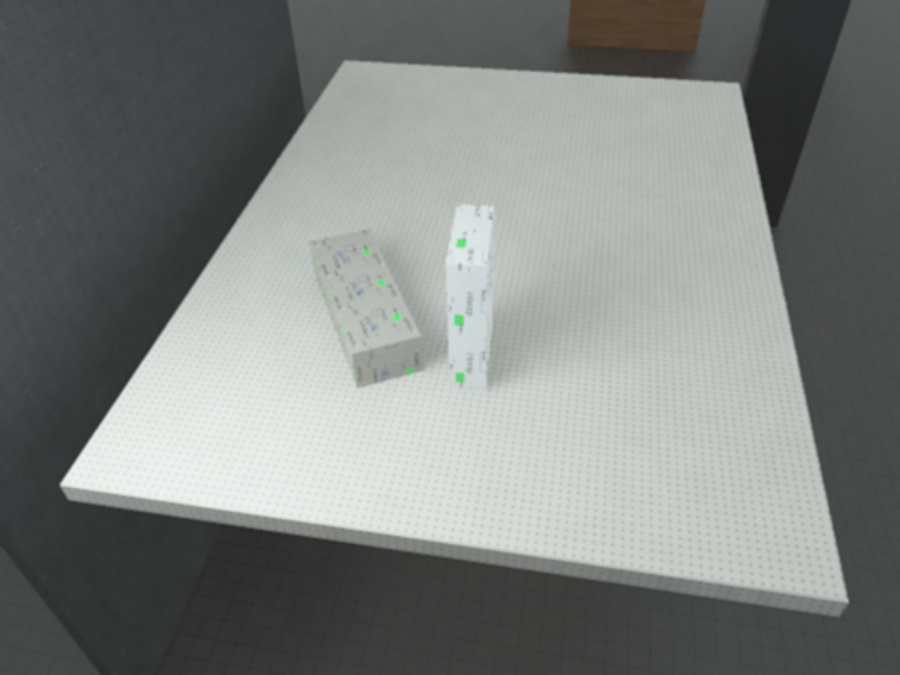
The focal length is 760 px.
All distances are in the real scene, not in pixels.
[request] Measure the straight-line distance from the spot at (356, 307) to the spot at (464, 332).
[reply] about 15.8 cm
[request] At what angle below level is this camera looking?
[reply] about 43 deg
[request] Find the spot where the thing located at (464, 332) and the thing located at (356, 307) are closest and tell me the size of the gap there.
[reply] about 3.4 cm
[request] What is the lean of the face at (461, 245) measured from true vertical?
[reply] about 90 deg
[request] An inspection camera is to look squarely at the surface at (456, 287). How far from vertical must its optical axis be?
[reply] about 90 deg
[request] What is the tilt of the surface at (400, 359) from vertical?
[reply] about 0 deg
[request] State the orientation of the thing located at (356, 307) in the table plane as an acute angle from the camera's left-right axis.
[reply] about 70 deg
